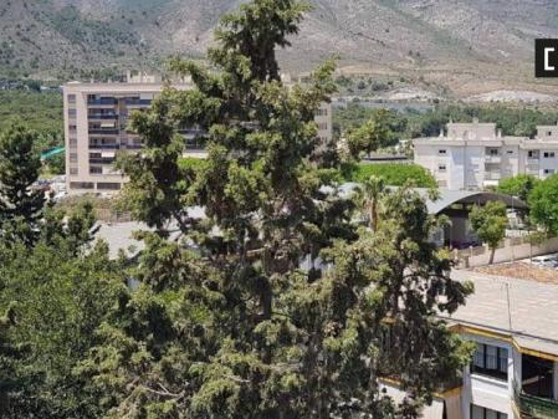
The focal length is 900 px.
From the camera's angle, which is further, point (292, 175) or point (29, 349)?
point (29, 349)

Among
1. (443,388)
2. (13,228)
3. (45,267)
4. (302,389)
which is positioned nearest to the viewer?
(302,389)

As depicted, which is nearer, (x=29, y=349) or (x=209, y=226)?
(x=209, y=226)

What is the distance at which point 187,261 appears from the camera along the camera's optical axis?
13.9 meters

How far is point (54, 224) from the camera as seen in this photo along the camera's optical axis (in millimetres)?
30349

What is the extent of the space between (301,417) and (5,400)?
5.95 m

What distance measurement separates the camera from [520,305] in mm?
18707

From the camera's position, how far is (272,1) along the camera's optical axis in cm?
1401

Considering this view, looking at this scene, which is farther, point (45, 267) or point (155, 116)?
point (45, 267)

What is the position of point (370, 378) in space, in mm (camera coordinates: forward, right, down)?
(13176, 1349, 2479)

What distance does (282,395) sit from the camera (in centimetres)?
1324

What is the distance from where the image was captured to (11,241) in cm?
2854

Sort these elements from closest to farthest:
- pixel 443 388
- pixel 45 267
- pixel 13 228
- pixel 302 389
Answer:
pixel 302 389, pixel 443 388, pixel 45 267, pixel 13 228

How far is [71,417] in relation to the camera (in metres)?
17.9

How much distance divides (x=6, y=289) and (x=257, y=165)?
9.45 meters

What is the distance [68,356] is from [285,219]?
22.0 ft

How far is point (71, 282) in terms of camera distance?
19092 mm

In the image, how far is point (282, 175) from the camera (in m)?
13.6

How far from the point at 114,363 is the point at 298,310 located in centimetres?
331

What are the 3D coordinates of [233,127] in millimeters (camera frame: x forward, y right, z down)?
(14094, -716, -1279)

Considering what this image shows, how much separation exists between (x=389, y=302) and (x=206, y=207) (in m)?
3.30

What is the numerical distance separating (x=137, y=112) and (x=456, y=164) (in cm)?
6631

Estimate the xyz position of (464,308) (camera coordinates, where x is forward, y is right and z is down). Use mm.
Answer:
(18411, 3809, 2046)
